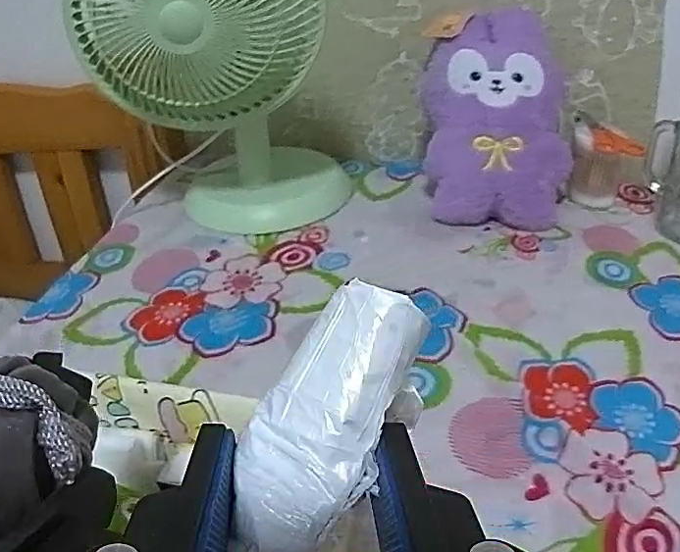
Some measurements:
the mint-green fan at (198, 31) camera range ... 41.6 cm
camera-to-white plastic-wrapped roll at (336, 404) distance ... 11.4 cm
distant one of the purple plush toy at (493, 120), point (615, 330) ... the purple plush toy at (493, 120)
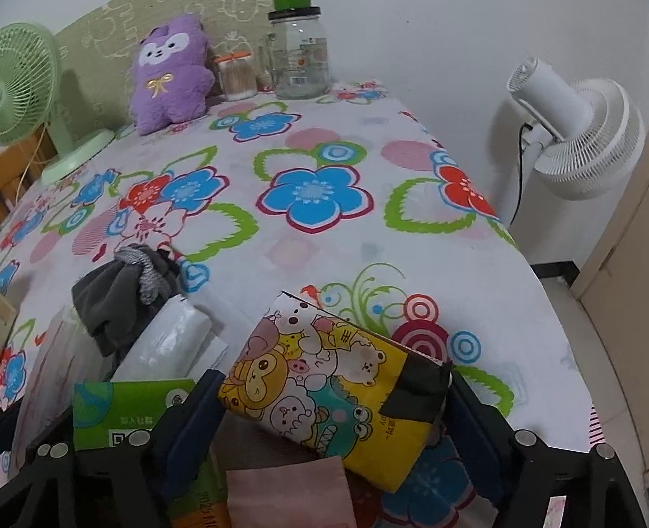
the yellow cartoon tissue pack at (335, 390) camera range ... 9.3 cm
camera-to-point (395, 409) distance ... 8.8 cm
distant one of point (401, 414), point (213, 240) ... point (213, 240)
